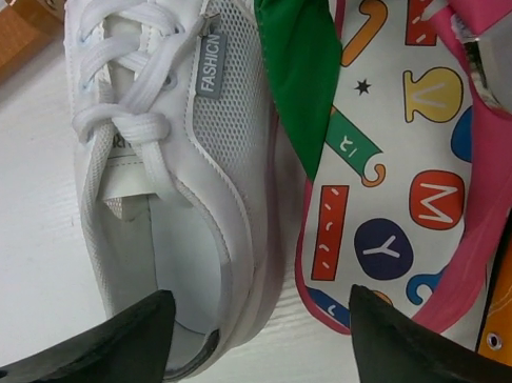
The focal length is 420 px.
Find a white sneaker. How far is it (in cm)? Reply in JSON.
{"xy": [176, 193], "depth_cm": 15.6}
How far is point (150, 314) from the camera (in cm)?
11.8
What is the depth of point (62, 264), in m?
0.251
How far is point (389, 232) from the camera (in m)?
0.170
